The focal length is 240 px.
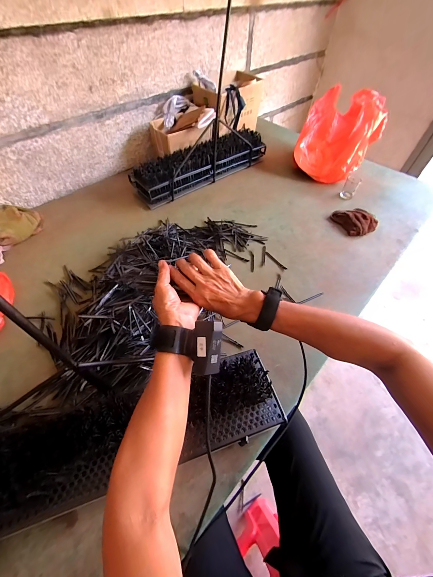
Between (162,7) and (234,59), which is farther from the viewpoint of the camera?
(234,59)

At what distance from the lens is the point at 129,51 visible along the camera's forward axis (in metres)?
0.809

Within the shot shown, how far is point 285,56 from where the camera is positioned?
4.076 feet

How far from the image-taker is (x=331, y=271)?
2.423 ft

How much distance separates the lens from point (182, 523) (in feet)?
1.332

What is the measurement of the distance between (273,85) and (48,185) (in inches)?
48.75

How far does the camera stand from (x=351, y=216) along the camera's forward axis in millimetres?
817

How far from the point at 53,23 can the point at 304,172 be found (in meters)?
0.898

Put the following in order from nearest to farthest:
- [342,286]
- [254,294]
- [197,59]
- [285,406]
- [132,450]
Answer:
1. [132,450]
2. [254,294]
3. [285,406]
4. [342,286]
5. [197,59]

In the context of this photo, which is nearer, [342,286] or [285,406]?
[285,406]

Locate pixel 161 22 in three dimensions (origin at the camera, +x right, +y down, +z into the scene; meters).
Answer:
(-0.186, -0.898, 0.818)

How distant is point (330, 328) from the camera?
34.8 cm

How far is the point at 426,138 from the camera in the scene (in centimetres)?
122.2

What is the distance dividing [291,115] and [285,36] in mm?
408

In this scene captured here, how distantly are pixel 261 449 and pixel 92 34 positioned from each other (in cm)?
119.8

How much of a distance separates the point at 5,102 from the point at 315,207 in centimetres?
101.7

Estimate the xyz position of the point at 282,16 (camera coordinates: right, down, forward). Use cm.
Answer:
(29.6, -121.8, 108.7)

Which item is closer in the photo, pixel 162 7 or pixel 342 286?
pixel 342 286

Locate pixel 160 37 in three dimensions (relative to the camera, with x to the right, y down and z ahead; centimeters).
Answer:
(-19.5, -87.6, 84.7)

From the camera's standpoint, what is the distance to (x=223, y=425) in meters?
0.433

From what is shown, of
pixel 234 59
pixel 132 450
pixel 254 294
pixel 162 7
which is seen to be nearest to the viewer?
pixel 132 450

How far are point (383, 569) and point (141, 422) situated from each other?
51.0 centimetres

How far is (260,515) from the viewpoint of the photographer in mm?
767
